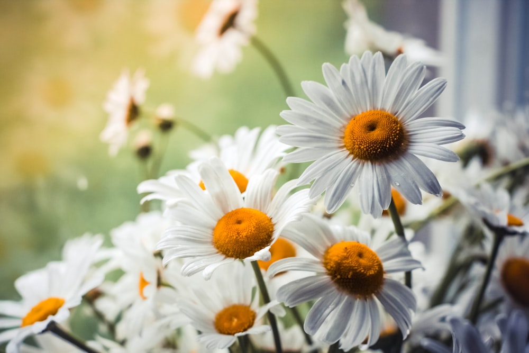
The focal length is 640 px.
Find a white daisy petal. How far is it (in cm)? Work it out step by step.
Pixel: (303, 290)
Edge pixels: (277, 297), (330, 282)
Apparent size = √((330 − 277)² + (297 − 282)²) = 55 px
Real size ≈ 2.1 cm
Depth = focal length × real size / apparent size = 640 × 2.1 / 55 = 24.4 cm
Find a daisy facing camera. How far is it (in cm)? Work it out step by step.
Pixel: (368, 132)
Edge pixels: (280, 140), (464, 126)
Apparent size = √((464 − 280)² + (140 − 126)²) = 185 px
Real size ≈ 7.0 cm
Depth = focal length × real size / apparent size = 640 × 7.0 / 185 = 24.2 cm
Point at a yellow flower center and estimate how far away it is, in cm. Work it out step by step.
Pixel: (375, 136)
Edge pixels: (344, 134), (406, 138)
Apparent size = √((406 − 344)² + (138 − 134)²) = 62 px
Real size ≈ 2.4 cm
Depth = focal length × real size / apparent size = 640 × 2.4 / 62 = 24.8 cm
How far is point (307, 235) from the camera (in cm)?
24.8
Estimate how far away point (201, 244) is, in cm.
24.2
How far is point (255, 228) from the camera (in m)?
0.238
